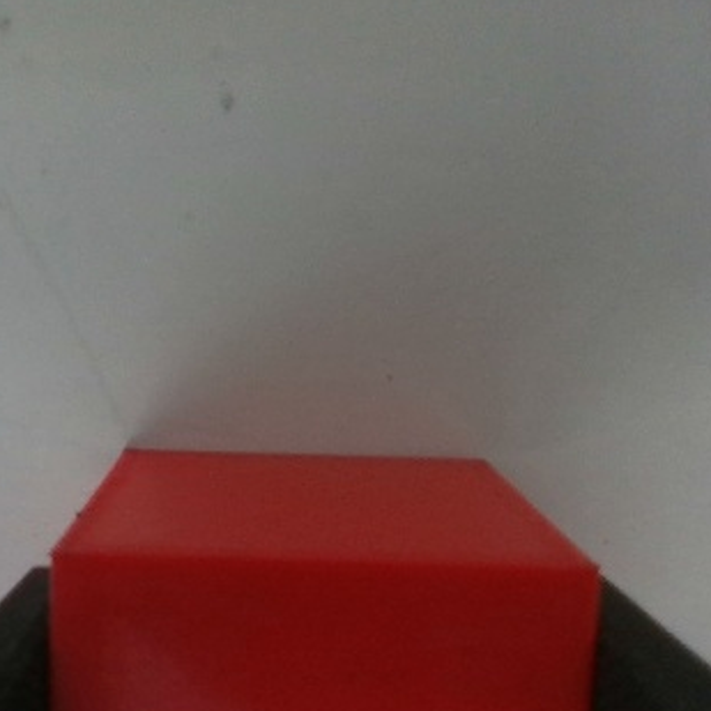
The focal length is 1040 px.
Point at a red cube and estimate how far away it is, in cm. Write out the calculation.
Pixel: (325, 608)
Edge pixels: (51, 625), (594, 625)
Apparent size = 594 - 51 = 543 px
Real size ≈ 5.3 cm
Distance = focal length × real size / apparent size = 1040 × 5.3 / 543 = 10.2 cm
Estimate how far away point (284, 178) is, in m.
0.136
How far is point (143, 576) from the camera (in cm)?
9.9
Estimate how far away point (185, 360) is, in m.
0.139
